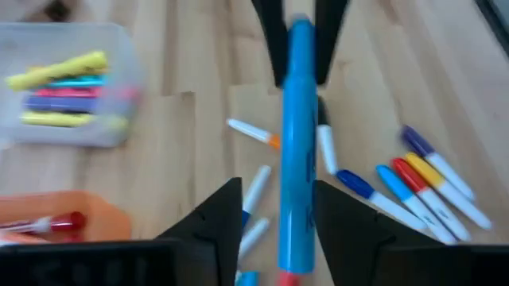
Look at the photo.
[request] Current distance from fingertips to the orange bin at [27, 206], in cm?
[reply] 25.6
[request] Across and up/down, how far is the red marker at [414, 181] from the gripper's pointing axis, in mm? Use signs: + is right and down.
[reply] [+137, +58]
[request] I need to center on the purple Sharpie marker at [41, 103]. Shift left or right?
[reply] left
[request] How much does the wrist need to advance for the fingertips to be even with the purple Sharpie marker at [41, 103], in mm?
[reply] 200
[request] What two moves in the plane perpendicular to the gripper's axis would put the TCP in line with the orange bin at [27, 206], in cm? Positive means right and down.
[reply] [-22.1, +7.8]
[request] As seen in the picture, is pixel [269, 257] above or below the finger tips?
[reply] below
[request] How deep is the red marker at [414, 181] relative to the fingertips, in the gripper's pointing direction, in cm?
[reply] 11.7
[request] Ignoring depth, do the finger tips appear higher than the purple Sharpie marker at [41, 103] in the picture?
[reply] no
